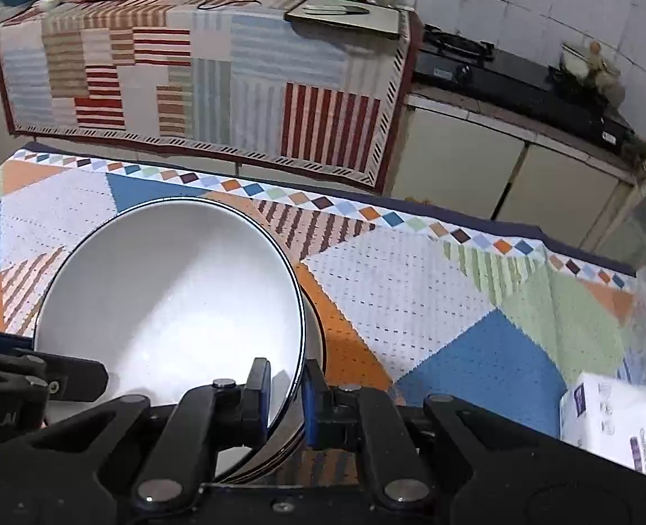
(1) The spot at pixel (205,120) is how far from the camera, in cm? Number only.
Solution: 111.3
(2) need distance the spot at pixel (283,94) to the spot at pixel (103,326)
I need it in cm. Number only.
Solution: 98.7
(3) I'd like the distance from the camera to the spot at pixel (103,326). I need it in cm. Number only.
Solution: 15.9
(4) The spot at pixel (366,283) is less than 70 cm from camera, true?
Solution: yes
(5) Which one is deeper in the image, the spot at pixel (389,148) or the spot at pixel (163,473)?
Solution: spot at pixel (389,148)
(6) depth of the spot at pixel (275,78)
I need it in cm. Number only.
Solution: 100.4
